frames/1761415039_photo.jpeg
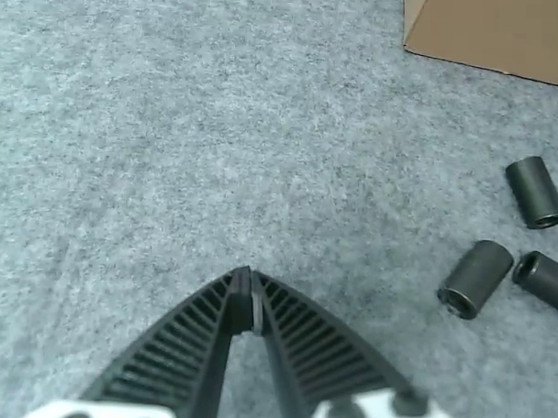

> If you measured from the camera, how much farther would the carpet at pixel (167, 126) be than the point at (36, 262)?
The distance from the camera to the carpet at pixel (167, 126) minus the distance to the point at (36, 262) comes out to 39 mm.
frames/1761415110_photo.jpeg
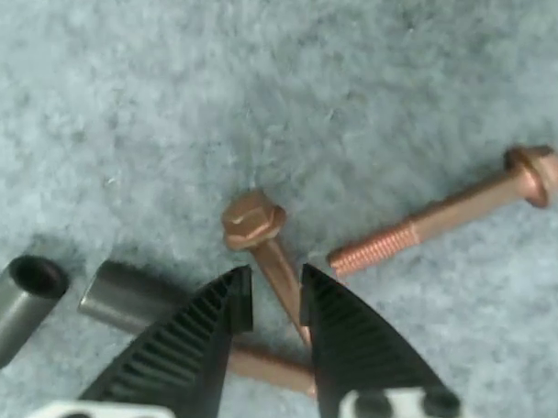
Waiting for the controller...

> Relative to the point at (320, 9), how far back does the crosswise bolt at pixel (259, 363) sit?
The depth gap between the point at (320, 9) and the farther crosswise bolt at pixel (259, 363) is 25 mm.
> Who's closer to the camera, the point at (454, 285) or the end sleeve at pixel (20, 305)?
Depth-wise, of the point at (454, 285) and the end sleeve at pixel (20, 305), the nearer is the end sleeve at pixel (20, 305).
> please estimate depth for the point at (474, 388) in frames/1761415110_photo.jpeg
The distance from the camera to the point at (474, 388) in frames/1761415110_photo.jpeg is 169 mm.
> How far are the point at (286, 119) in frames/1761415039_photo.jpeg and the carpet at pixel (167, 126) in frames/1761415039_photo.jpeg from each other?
The point at (286, 119) in frames/1761415039_photo.jpeg and the carpet at pixel (167, 126) in frames/1761415039_photo.jpeg are 63 mm apart.
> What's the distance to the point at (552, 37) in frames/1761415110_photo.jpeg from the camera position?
From where the picture was taken, the point at (552, 37) in frames/1761415110_photo.jpeg is about 126 mm away.
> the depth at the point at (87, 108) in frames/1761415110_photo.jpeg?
Looking through the camera, the point at (87, 108) in frames/1761415110_photo.jpeg is about 119 mm away.
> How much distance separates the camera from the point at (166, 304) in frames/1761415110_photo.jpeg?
The camera's distance to the point at (166, 304) in frames/1761415110_photo.jpeg comes out to 127 mm.
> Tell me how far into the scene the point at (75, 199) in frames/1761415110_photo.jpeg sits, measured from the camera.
Relative to the camera, the point at (75, 199) in frames/1761415110_photo.jpeg sits at a depth of 127 mm.
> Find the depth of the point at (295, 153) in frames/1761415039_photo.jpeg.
The range from the camera to the point at (295, 153) in frames/1761415039_photo.jpeg is 215 mm.
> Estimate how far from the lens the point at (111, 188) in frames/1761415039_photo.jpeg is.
From the lens, the point at (111, 188) in frames/1761415039_photo.jpeg is about 193 mm away.
